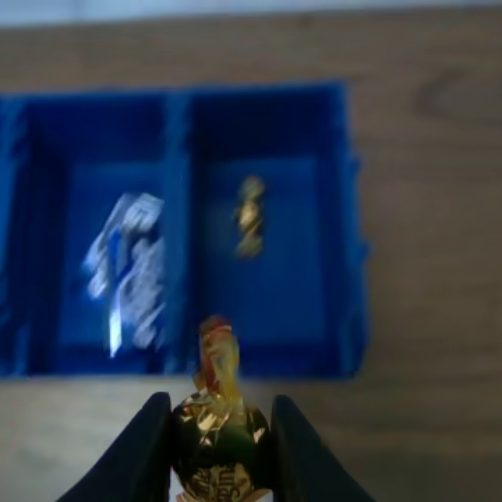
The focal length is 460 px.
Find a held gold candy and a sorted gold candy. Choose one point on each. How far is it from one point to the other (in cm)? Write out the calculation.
Held gold candy: at (221, 417), depth: about 8.5 cm
Sorted gold candy: at (248, 214), depth: about 32.6 cm
Offset across the image: about 6.2 cm
Depth offset = 32.6 - 8.5 = 24.1 cm
Total distance = sqrt(offset across the image^2 + depth offset^2) = sqrt(6.2^2 + 24.1^2) = 24.9 cm
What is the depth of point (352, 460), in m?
0.287
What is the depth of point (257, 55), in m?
0.375
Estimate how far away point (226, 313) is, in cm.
31.2
